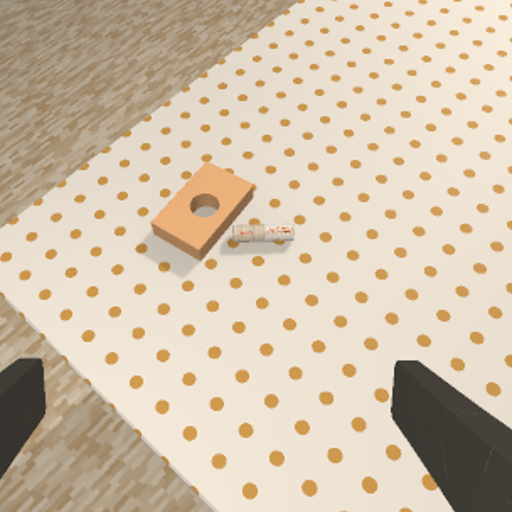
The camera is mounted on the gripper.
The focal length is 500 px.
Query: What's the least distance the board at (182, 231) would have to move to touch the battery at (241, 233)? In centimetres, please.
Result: roughly 0.6 centimeters
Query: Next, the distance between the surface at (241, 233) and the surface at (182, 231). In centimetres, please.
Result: roughly 4.8 centimeters
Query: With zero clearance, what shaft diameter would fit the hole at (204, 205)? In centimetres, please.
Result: roughly 2.5 centimeters
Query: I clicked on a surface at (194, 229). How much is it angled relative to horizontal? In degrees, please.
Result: roughly 0°
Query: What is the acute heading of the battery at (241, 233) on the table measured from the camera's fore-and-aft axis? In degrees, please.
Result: roughly 86°
